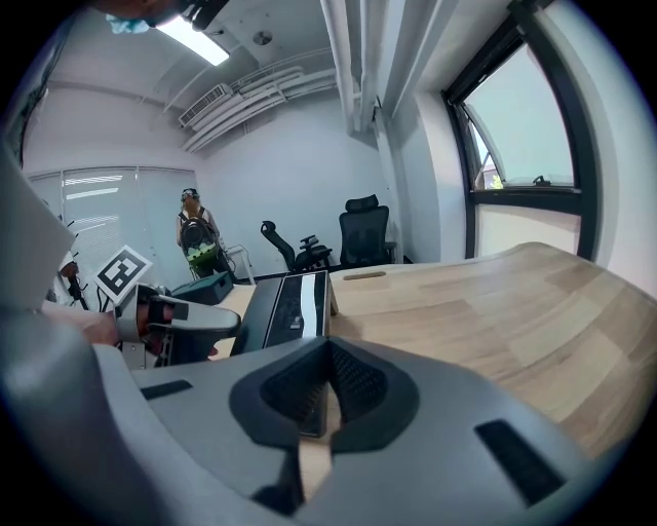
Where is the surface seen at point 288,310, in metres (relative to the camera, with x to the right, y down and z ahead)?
(-0.047, 0.061, 0.179)

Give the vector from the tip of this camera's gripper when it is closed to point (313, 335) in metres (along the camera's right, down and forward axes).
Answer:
(-0.008, 0.025, 0.044)

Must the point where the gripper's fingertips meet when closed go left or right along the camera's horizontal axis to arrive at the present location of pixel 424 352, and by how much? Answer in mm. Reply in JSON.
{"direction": "right", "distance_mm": 123}

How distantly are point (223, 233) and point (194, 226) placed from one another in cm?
149.3

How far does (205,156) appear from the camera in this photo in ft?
6.73

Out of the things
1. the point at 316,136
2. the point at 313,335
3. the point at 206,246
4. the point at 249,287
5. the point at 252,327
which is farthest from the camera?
the point at 316,136

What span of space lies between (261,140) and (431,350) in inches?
111.22

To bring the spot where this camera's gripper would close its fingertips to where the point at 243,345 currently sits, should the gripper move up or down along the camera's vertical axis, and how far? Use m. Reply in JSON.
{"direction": "down", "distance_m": 0.048}

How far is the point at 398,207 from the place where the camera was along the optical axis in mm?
1529

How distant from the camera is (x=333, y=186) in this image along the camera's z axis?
1.97 meters

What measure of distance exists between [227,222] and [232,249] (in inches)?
30.34

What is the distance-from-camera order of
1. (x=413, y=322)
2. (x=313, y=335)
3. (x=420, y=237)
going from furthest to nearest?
1. (x=420, y=237)
2. (x=413, y=322)
3. (x=313, y=335)

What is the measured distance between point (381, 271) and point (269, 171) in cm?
233.2

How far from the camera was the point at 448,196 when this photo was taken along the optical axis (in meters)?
0.91

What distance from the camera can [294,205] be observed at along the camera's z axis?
2.13m

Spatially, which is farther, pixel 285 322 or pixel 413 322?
pixel 413 322

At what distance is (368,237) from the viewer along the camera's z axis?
136.3 centimetres

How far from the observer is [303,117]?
67.65 inches

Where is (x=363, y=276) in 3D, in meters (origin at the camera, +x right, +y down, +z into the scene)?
(0.094, 0.044, 0.399)

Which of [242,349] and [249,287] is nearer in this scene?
[242,349]

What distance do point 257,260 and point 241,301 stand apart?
2309 mm

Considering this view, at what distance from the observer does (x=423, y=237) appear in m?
1.36

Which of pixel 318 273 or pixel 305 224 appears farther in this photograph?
pixel 305 224

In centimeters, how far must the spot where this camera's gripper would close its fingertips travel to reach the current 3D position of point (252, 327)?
11.4

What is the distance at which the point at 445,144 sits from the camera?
2.616ft

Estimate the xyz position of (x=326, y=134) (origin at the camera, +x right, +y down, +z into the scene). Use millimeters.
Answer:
(-15, -1709, 1763)

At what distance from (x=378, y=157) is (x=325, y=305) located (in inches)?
87.40
